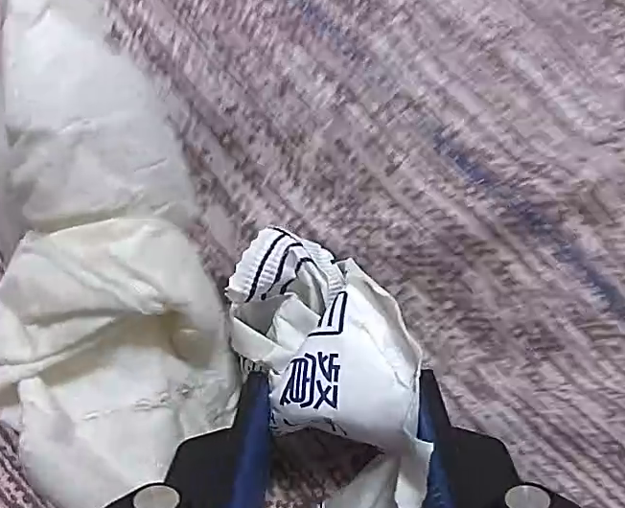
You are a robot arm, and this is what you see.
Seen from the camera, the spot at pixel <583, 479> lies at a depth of 11 cm.
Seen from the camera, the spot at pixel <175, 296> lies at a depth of 10 cm.
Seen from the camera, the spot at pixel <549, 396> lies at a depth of 11 cm.
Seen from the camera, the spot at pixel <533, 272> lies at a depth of 12 cm.
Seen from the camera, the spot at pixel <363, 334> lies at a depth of 11 cm.
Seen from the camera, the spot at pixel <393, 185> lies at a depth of 13 cm.
